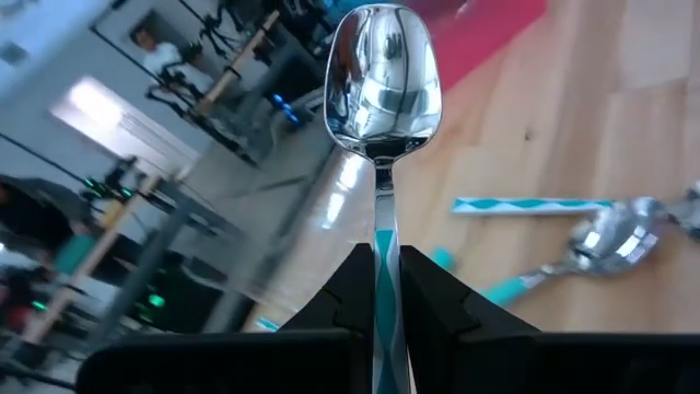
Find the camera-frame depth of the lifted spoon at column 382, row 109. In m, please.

0.1 metres.

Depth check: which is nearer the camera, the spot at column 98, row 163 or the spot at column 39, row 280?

The spot at column 39, row 280.

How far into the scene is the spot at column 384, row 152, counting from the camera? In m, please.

0.1 metres.

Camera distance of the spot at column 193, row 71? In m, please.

3.5 metres.

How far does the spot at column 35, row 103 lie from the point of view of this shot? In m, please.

3.2 metres.

